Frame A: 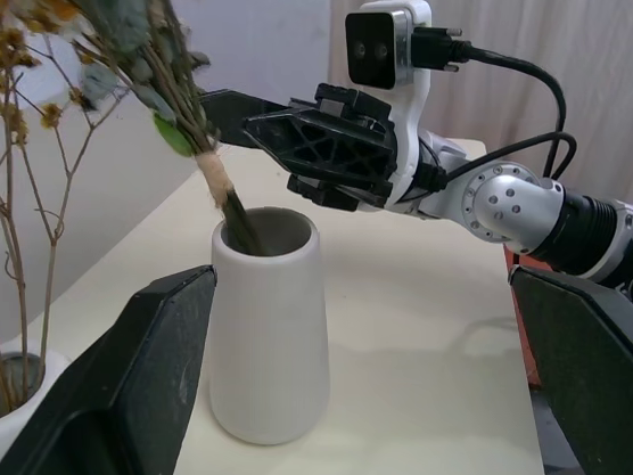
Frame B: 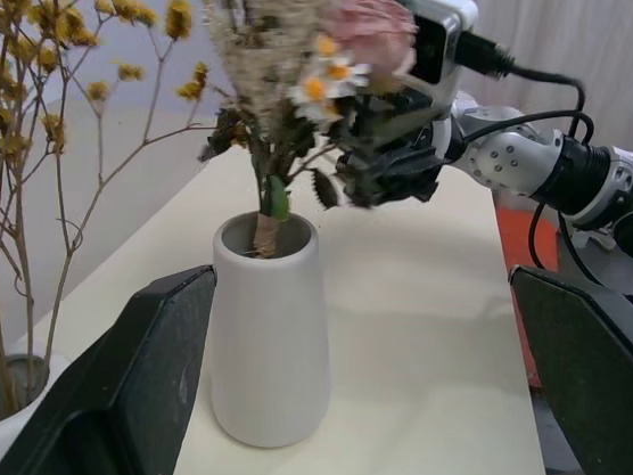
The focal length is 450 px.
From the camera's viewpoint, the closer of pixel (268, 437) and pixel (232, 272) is pixel (232, 272).
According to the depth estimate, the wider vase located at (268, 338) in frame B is twenty-four centimetres from the camera.
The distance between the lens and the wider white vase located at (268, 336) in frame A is twenty-four centimetres.
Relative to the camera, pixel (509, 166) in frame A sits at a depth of thirty centimetres.
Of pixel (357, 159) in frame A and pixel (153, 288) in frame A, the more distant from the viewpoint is pixel (357, 159) in frame A.
